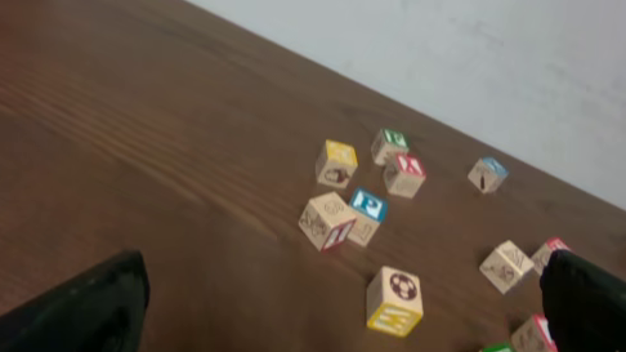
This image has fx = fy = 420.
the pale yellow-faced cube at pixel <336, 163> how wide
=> Somewhere near 3.5 cm.
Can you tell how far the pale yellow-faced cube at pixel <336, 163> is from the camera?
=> Approximately 38.8 cm.
